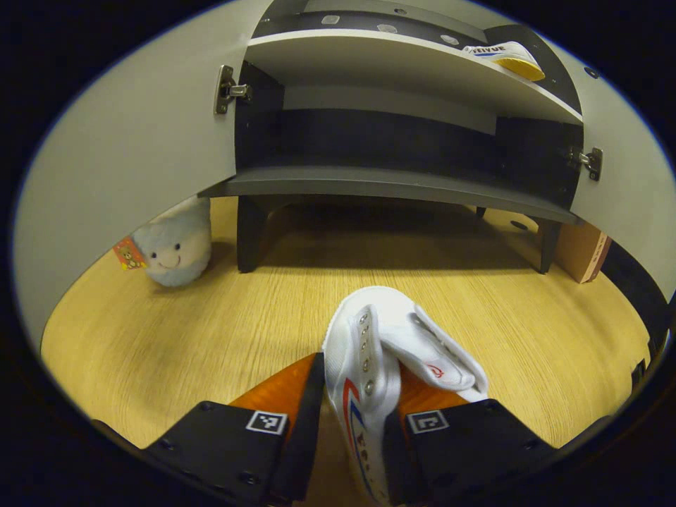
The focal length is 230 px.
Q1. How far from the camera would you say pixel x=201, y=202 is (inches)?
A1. roughly 8.1 inches

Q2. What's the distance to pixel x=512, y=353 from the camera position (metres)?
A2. roughly 0.156 metres

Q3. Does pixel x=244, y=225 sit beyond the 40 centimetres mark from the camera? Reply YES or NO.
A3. NO

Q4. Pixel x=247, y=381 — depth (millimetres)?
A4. roughly 140 millimetres

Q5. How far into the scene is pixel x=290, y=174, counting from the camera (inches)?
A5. roughly 8.5 inches

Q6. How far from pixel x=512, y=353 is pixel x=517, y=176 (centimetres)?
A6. roughly 41.0 centimetres

